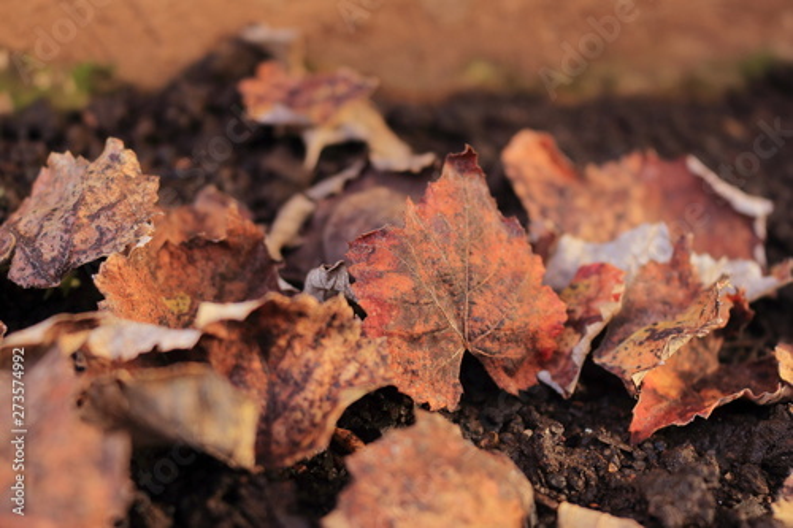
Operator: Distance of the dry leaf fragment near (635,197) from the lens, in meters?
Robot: 0.399 meters
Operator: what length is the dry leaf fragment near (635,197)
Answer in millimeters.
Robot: 85 millimeters
